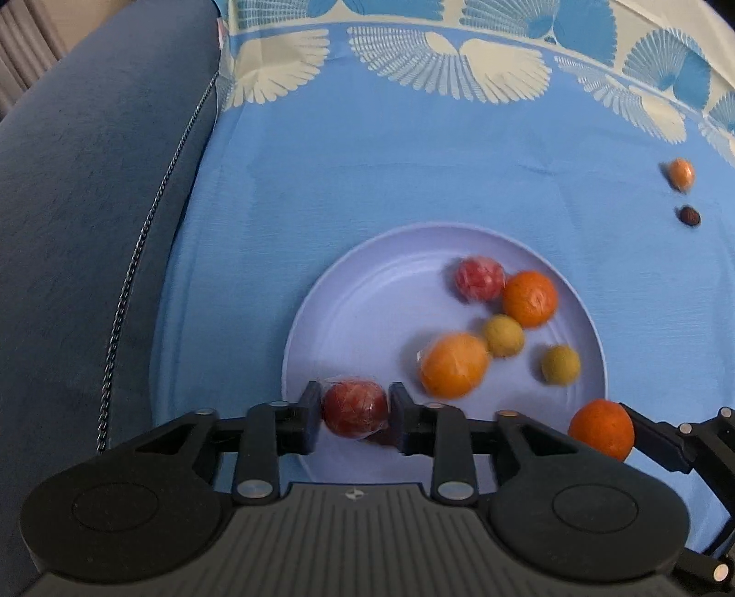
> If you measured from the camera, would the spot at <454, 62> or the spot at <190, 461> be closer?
Should be the spot at <190, 461>.
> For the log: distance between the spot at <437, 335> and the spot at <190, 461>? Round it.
About 0.17 m.
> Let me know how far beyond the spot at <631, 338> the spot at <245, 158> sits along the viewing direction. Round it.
0.08 m farther.
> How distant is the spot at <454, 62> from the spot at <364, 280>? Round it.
0.33 m
